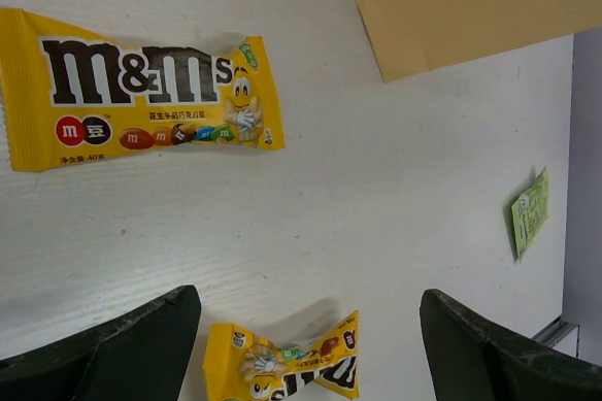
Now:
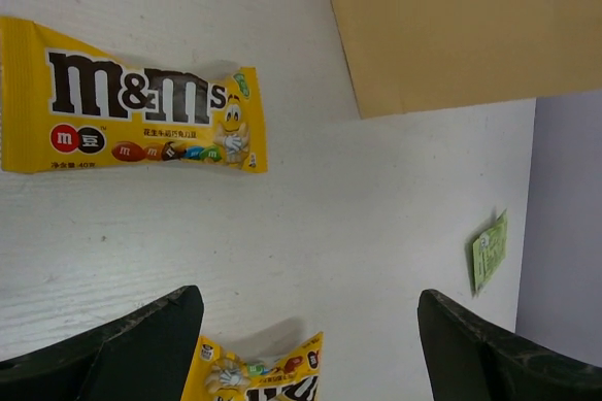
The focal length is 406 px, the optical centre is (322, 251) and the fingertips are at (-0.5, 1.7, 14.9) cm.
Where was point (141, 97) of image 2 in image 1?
[142, 79]
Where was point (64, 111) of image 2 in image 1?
[66, 102]
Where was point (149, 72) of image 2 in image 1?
[148, 51]
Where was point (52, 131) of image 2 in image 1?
[56, 125]
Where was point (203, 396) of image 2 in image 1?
[239, 384]
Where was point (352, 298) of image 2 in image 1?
[386, 273]
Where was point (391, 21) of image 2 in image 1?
out of view
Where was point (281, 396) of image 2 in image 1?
[320, 379]
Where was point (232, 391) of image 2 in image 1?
[268, 377]
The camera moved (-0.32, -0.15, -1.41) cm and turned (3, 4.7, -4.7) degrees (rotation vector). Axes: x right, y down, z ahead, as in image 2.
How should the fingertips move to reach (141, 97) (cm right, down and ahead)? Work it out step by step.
Same point in image 1: (142, 79)
Lens distortion: small
Without the rotation = (142, 79) rotated by (-3, -4.7, 4.7) degrees = (119, 82)
Parallax in x = 119 − 141 = -22 px
Pixels from centre = 119 − 322 = -203 px
Depth = (focal length × move right − pixels from centre × move ahead) ÷ parallax = (406 × (-0.32) − (-203) × (-1.41)) ÷ (-22) = (-129.92 − 286.23) ÷ (-22) = -416.15 ÷ (-22) = 18.9 cm
Right of the camera = (x − centre x) × depth ÷ focal length = (141 − 322) × 18.9 ÷ 406 = -8.4 cm
Down from the camera = (y − centre y) × depth ÷ focal length = (97 − 251) × 18.9 ÷ 406 = -7.2 cm
Offset = (right, down, depth) − fingertips = (-8.4, -7.2, 18.9) − (-0.5, 1.7, 14.9) = (-7.9, -8.9, 4.0) cm
Between the fingers? no
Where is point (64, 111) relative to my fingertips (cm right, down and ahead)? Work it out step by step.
Same point in image 1: (66, 102)
Lens distortion: small
Without the rotation = (66, 102) rotated by (-3, -4.7, 4.7) degrees = (36, 96)
Parallax in x = 36 − 64 = -28 px
Pixels from centre = 36 − 322 = -286 px
Depth = (focal length × move right − pixels from centre × move ahead) ÷ parallax = (406 × (-0.32) − (-286) × (-1.41)) ÷ (-28) = (-129.92 − 403.26) ÷ (-28) = -533.18 ÷ (-28) = 19.0 cm
Right of the camera = (x − centre x) × depth ÷ focal length = (64 − 322) × 19.0 ÷ 406 = -12.1 cm
Down from the camera = (y − centre y) × depth ÷ focal length = (111 − 251) × 19.0 ÷ 406 = -6.6 cm
Offset = (right, down, depth) − fingertips = (-12.1, -6.6, 19.0) − (-0.5, 1.7, 14.9) = (-11.6, -8.3, 4.1) cm
Between the fingers? no
